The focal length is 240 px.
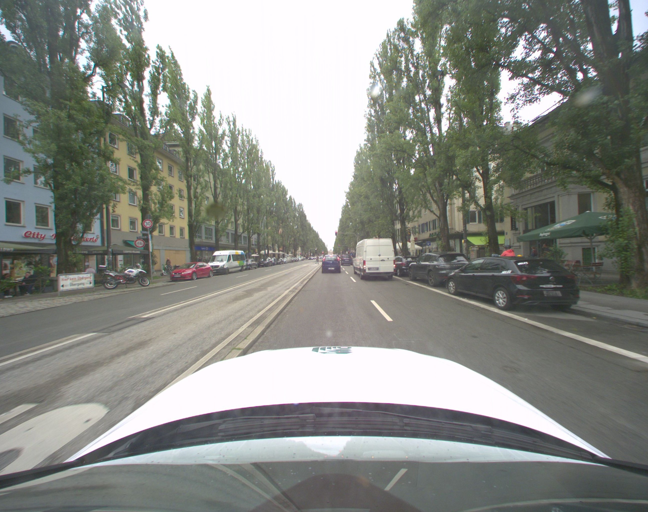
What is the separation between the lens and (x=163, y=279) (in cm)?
2147

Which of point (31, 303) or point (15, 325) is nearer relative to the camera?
point (15, 325)

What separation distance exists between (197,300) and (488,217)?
1594 cm

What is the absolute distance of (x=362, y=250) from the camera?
15.0 m

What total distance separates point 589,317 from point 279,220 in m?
70.3

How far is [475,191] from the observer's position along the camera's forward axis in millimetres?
15015

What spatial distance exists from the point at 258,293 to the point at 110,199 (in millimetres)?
12532

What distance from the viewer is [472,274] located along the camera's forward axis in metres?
7.87

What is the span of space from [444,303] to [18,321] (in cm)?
1263

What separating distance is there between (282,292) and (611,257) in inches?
447

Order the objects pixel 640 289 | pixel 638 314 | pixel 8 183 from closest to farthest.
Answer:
pixel 638 314
pixel 640 289
pixel 8 183

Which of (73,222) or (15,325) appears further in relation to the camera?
(73,222)

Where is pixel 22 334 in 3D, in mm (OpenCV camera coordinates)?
(-7052, 1809, 5580)

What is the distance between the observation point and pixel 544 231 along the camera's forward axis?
1041 cm

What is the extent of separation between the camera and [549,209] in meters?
21.9

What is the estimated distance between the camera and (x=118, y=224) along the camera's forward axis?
84.2 feet

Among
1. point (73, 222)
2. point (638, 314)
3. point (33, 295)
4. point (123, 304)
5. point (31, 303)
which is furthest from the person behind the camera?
point (73, 222)

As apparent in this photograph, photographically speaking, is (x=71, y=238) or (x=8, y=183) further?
(x=8, y=183)

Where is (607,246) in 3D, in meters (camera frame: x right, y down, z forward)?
(9.36, -0.27, 8.15)

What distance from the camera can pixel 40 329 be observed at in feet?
19.6

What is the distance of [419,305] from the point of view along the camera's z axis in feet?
23.8

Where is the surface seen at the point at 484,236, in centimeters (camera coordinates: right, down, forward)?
(958, -111, 1488)

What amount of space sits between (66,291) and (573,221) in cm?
2281
